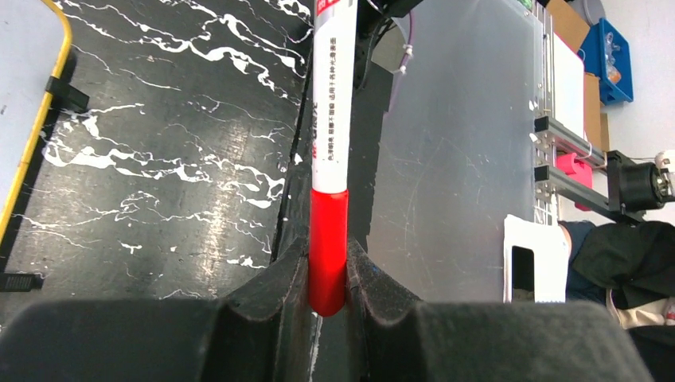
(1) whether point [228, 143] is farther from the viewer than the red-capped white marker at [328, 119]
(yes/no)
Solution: yes
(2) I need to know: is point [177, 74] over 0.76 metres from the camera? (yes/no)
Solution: no
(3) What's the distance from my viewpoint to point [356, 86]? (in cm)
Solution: ~46.3 centimetres
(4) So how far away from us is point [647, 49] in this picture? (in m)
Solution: ~1.808 metres
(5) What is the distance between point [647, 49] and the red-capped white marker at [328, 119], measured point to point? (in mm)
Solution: ~2516 millimetres
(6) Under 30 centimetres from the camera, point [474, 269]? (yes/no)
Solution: no
